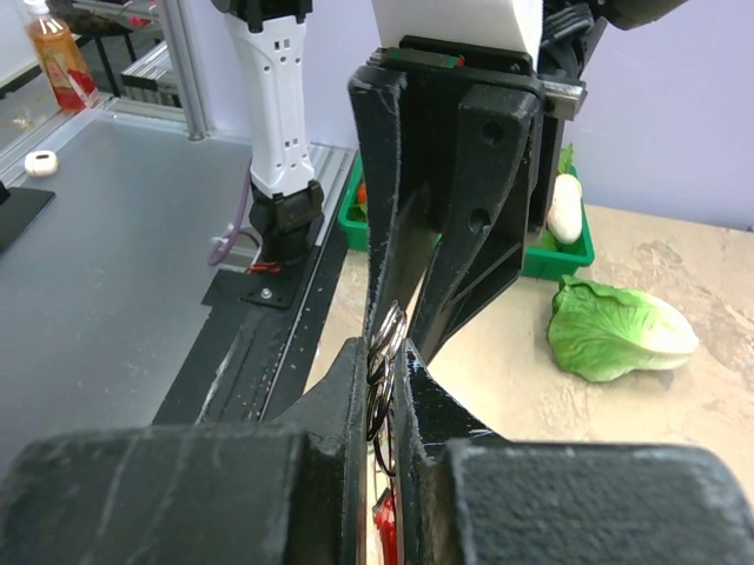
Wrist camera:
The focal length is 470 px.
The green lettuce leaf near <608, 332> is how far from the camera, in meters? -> 0.558 meters.
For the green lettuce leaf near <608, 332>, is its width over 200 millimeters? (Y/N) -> N
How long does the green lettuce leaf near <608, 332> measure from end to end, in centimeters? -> It's about 16.9 centimeters long.
